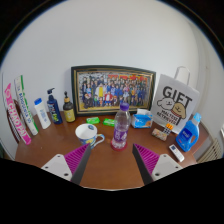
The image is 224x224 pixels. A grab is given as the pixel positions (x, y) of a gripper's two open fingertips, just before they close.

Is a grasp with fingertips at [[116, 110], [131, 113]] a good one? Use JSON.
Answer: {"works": true}

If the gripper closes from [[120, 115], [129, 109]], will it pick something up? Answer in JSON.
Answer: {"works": true}

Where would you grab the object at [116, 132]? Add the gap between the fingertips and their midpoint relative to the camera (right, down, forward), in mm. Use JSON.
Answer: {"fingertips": [[114, 111], [132, 114]], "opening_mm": 64, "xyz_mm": [38, 6, 298]}

